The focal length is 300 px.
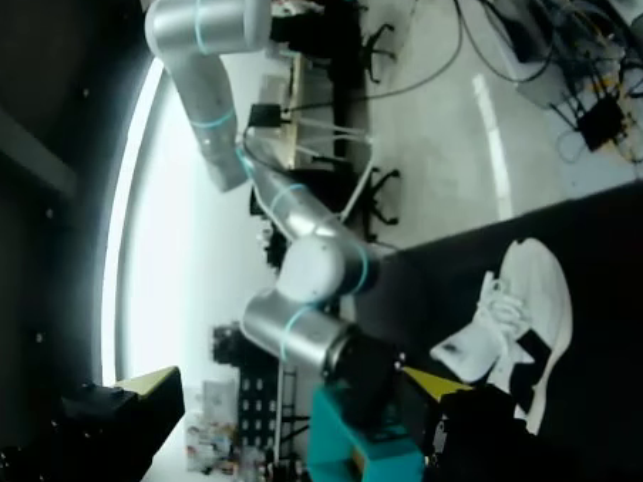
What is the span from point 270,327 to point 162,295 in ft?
9.632

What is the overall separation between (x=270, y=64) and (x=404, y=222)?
3.020m

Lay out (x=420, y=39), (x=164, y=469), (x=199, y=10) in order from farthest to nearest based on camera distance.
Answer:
(x=164, y=469) > (x=420, y=39) > (x=199, y=10)

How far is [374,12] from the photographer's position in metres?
2.664

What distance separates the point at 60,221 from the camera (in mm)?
2285

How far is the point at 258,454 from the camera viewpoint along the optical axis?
2626 mm

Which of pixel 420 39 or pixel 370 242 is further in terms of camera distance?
pixel 370 242

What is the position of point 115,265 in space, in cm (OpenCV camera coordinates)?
(-204.8, 21.6, 249.7)

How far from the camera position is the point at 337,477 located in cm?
67.7

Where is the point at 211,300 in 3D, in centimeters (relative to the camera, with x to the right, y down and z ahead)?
(-115.0, 62.2, 295.4)

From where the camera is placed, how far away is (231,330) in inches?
101.82

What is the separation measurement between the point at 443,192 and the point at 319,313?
61.08 inches

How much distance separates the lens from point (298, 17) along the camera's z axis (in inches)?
102.46

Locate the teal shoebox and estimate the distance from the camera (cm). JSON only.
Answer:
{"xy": [369, 481], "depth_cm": 39.5}

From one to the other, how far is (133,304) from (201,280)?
33.47 inches

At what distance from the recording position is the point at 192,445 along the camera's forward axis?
2.634 m

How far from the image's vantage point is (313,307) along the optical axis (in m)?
0.436

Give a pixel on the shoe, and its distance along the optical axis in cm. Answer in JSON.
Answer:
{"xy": [518, 323], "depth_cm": 28.6}
